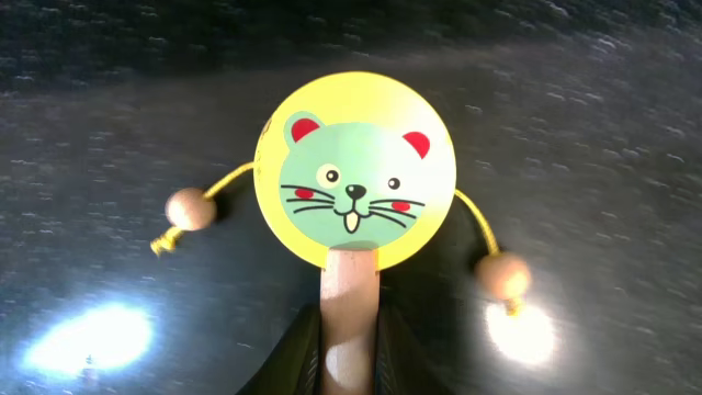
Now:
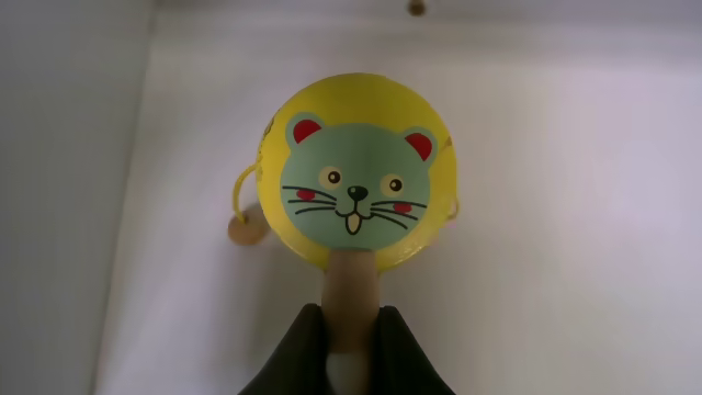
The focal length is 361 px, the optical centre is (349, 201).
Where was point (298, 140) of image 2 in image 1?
moved
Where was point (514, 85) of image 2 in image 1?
out of view
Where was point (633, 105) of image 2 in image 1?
out of view
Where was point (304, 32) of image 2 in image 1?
out of view
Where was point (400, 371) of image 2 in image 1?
on the gripper
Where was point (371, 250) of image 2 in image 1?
moved
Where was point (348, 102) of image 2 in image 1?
moved
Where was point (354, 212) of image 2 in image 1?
moved
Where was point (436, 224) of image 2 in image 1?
moved
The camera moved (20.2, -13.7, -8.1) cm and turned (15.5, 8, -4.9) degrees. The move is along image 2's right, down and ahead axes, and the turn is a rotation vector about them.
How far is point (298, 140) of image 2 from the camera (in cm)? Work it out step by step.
Match in image 1: it moved, so can't triangulate
Depth: about 10.0 cm
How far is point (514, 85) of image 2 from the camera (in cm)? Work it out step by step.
Match in image 1: out of view, so can't triangulate
Depth: about 15.1 cm
